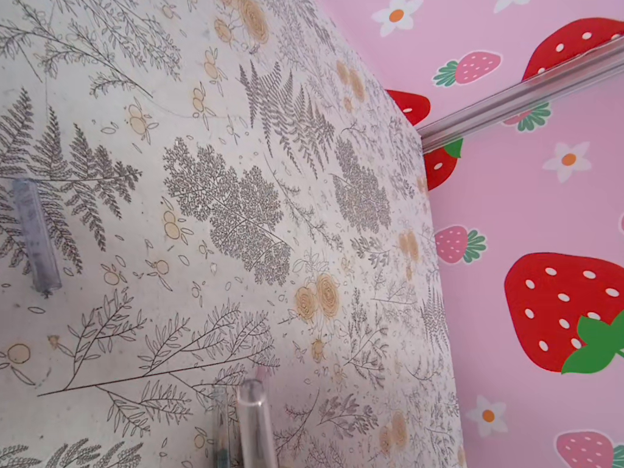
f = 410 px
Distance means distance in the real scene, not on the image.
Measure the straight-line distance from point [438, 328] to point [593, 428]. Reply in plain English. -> The distance separating point [438, 328] and point [593, 428] is roughly 24.0 cm.
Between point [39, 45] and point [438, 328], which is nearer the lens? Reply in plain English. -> Checking point [438, 328] against point [39, 45], the one with less depth is point [39, 45].
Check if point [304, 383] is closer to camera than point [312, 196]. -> yep
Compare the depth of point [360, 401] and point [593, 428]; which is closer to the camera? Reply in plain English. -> For point [360, 401] versus point [593, 428], closer to the camera is point [360, 401].
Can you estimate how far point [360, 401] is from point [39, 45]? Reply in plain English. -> The straight-line distance between point [39, 45] and point [360, 401] is 33.8 cm.
